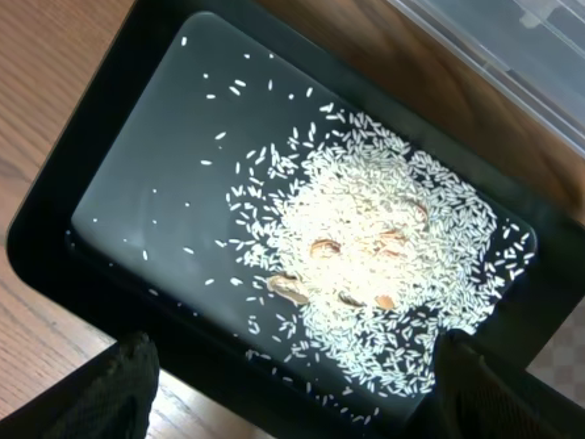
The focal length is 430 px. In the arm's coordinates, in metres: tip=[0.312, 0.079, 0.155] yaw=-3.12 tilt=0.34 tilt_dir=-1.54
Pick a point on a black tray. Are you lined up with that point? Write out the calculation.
Black tray: at (82, 272)
Spot straight below the gripper: (291, 227)
Error right in the picture ≈ -0.128 m
Error up in the picture ≈ -0.029 m
Picture right, in the arm's axes = (cos(yaw), sin(yaw)) = (cos(-3.12), sin(-3.12)) = (-1.000, -0.022)
Picture up, in the arm's axes = (-sin(yaw), cos(yaw)) = (0.022, -1.000)
Move = error right * picture right + error up * picture up = -0.128 * (-1.000, -0.022) + (-0.029) * (0.022, -1.000) = (0.127, 0.032) m
New position = tip + move = (0.312, 0.079) + (0.127, 0.032) = (0.439, 0.111) m
Length of the move = sqrt(0.127^2 + 0.032^2) = 0.131 m
Lined up (within 0.02 m)? 0.131 >= 0.02, so no
